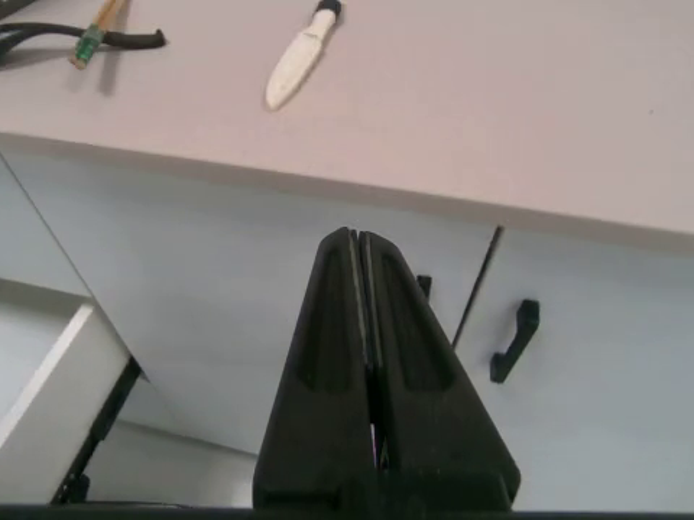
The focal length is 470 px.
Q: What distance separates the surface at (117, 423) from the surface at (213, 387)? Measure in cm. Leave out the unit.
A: 40.6
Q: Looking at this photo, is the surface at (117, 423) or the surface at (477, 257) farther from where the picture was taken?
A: surface at (117, 423)
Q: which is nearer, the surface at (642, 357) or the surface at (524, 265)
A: surface at (524, 265)
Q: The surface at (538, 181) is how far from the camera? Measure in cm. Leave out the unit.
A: 32.4
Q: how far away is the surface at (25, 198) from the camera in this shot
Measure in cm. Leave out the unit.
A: 39.8
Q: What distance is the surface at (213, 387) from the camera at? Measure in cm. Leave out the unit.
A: 66.4
